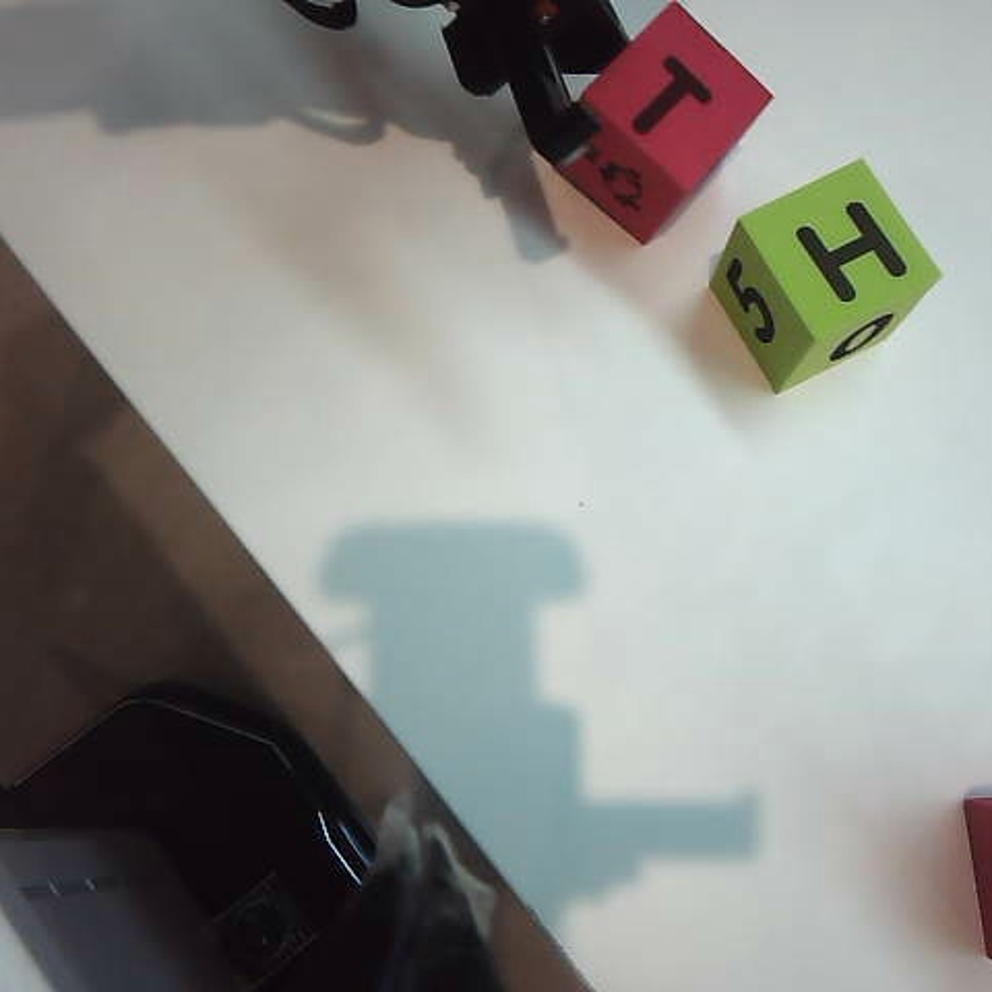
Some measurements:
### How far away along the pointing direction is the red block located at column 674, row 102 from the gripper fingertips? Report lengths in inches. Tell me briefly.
11.6 inches more.

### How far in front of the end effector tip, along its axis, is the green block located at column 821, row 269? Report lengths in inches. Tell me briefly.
9.8 inches from the fingertips.

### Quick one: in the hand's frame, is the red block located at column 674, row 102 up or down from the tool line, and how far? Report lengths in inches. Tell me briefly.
1.0 inches up in the tool frame.

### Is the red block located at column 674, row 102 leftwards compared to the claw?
no

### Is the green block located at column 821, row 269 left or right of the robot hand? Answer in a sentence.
I'm going with right.

